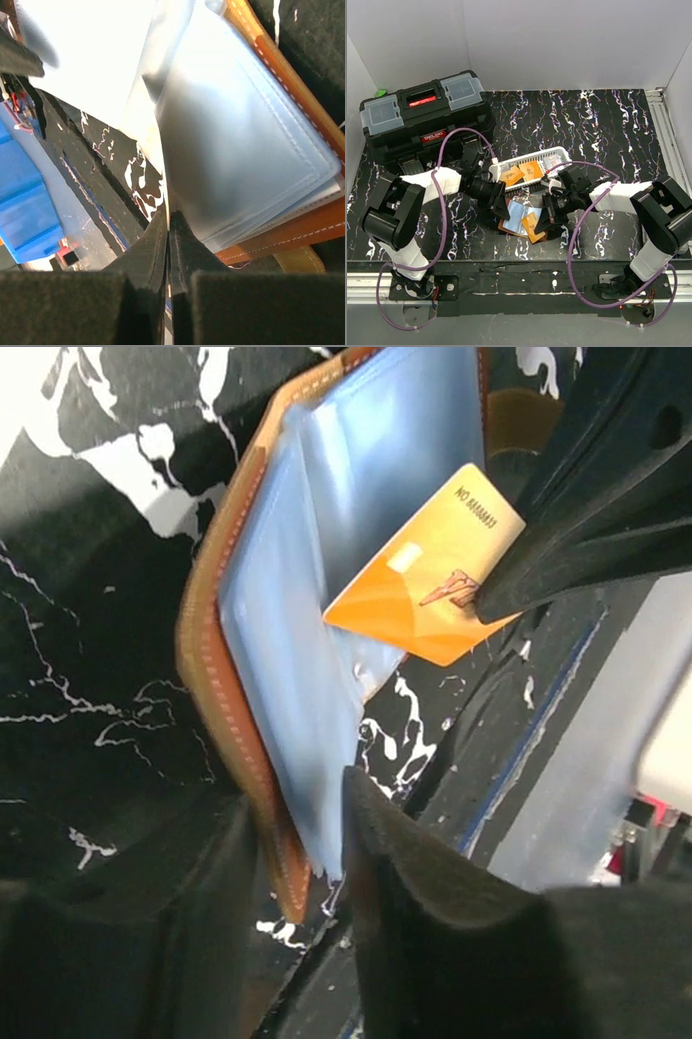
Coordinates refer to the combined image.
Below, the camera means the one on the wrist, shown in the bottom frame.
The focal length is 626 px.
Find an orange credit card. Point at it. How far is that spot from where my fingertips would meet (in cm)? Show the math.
Where the fingertips would meet: pixel (295, 773), depth ≈ 14.9 cm
Orange credit card: pixel (420, 571), depth ≈ 17.6 cm
Ahead = object depth − fingertip depth = 17.6 − 14.9 = 2.7 cm
Right of the fingertips ≈ 3.5 cm
Down from the fingertips ≈ -5.4 cm
Distance = √(ahead² + right² + down²) = √(2.7² + 3.5² + (-5.4)²) = 7.0 cm
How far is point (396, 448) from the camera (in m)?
0.166
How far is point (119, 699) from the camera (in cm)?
14.0
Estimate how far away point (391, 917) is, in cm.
6.7
